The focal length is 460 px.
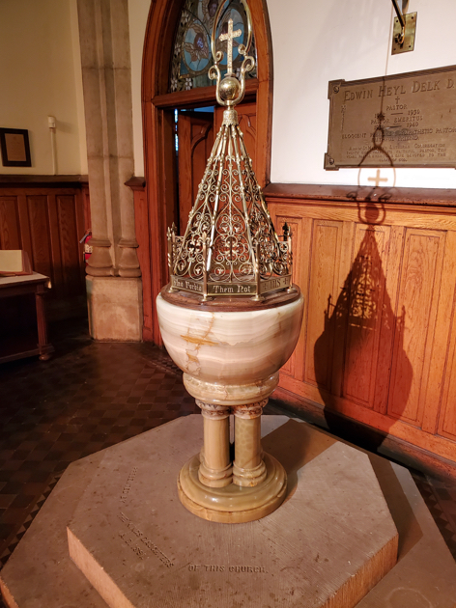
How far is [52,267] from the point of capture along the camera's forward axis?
5.50 meters

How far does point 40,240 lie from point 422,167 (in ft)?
14.2

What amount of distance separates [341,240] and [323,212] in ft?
0.71

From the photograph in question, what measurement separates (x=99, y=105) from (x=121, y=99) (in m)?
0.22

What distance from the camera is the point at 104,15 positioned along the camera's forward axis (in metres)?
4.16

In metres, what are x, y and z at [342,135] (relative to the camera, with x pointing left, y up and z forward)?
(-0.69, 1.01, 2.75)

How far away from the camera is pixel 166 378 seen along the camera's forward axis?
154 inches

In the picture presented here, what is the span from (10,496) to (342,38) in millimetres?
3158

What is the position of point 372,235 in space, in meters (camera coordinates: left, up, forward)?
(-0.85, 0.40, 2.69)

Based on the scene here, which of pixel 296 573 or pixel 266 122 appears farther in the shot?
pixel 266 122

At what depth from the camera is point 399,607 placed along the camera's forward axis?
5.55ft

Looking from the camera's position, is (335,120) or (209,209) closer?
(209,209)

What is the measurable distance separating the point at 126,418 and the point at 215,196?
2003mm

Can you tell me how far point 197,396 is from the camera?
1.87 m

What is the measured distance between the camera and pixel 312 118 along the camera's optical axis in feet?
9.52

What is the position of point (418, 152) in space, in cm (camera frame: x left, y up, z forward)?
(-102, 81, 245)

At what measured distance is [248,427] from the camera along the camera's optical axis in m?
1.98

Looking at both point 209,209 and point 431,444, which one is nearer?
point 209,209

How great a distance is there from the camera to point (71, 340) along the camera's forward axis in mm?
4830

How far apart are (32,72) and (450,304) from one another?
4.81 metres

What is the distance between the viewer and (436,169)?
241cm

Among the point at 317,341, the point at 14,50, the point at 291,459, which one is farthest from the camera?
the point at 14,50

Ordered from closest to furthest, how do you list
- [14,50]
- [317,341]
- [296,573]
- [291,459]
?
[296,573] < [291,459] < [317,341] < [14,50]
